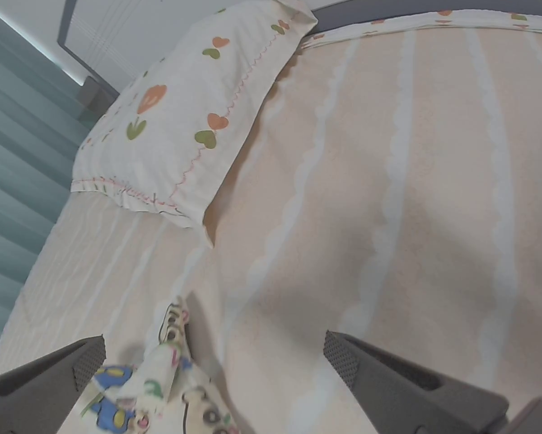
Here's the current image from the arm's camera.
closest to lens, the point at (x=229, y=407) or the point at (x=232, y=58) ... point at (x=229, y=407)
nearest pick (the point at (x=307, y=309), the point at (x=55, y=327)) ... point at (x=307, y=309)
the point at (x=414, y=138) z-depth (cm) ... 17.2
the point at (x=0, y=301) vs the point at (x=255, y=282) closest ... point at (x=255, y=282)
distance from the point at (x=232, y=58) to the point at (x=307, y=309) (cm) ... 28.4
